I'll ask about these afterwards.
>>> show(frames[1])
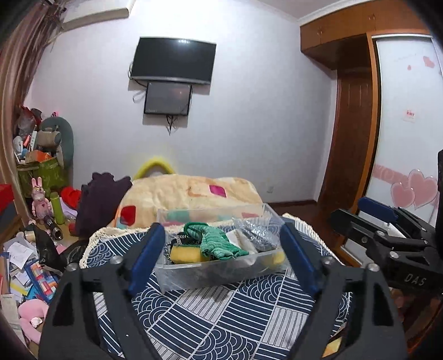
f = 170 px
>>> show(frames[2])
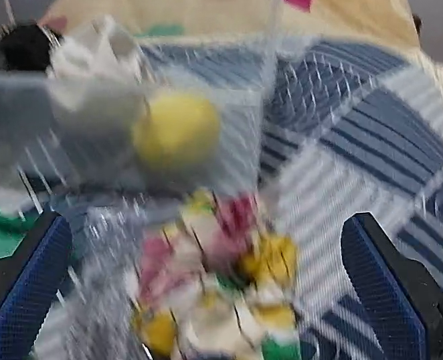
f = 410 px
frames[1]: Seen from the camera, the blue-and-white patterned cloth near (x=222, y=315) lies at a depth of 20.2 cm.
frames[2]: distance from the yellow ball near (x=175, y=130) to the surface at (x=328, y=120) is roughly 9.8 cm
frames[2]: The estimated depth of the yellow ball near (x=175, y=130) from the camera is 18.8 cm.
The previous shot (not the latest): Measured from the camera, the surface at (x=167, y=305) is 21.0 cm away.
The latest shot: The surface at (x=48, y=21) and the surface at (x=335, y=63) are 24.7 cm apart.
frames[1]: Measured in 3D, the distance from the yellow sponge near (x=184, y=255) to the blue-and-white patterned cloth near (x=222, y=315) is 11.4 cm.
